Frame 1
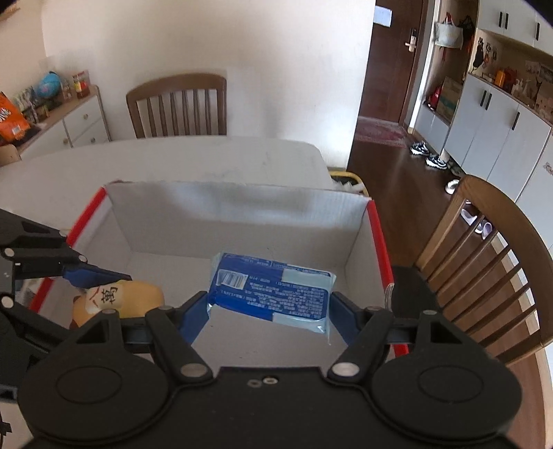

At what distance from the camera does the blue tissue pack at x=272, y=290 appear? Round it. 14 centimetres.
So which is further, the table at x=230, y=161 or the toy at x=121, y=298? The table.
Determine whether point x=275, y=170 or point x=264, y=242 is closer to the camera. Point x=264, y=242.
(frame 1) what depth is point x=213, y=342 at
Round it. 24 centimetres.
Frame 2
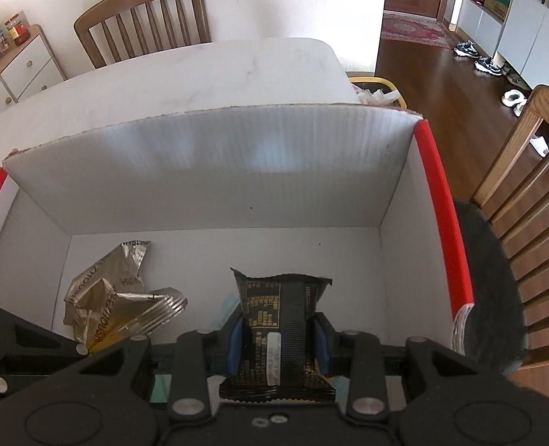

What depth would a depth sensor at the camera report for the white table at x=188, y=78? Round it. 35 centimetres.
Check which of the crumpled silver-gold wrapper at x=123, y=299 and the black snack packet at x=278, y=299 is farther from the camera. The crumpled silver-gold wrapper.
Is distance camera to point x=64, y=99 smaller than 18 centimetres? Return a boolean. False
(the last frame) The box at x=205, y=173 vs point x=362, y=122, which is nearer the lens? Point x=362, y=122.
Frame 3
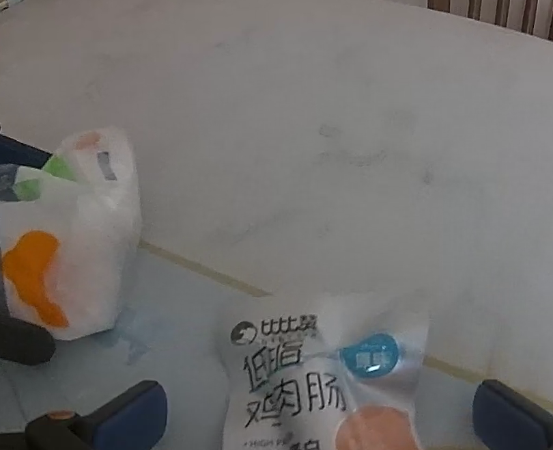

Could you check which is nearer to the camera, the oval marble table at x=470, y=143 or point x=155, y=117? The oval marble table at x=470, y=143.
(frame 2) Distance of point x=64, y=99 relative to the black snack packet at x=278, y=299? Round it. 49 centimetres.
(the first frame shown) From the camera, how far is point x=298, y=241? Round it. 28 centimetres.
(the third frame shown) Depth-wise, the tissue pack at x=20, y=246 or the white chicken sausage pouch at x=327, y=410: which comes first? The white chicken sausage pouch.
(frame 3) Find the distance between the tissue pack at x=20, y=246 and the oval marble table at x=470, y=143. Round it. 21 centimetres.
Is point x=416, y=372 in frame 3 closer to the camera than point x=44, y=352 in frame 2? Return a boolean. False
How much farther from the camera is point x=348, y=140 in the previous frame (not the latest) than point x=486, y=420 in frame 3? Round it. 3 centimetres.
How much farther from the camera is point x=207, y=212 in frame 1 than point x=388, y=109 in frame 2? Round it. 13 centimetres.
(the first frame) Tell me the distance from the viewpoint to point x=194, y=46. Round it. 84 centimetres.
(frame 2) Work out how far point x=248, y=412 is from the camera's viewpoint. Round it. 5 centimetres.
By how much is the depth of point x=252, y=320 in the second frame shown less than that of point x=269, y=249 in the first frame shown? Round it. 16 centimetres.
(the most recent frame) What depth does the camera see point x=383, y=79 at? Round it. 29 centimetres.
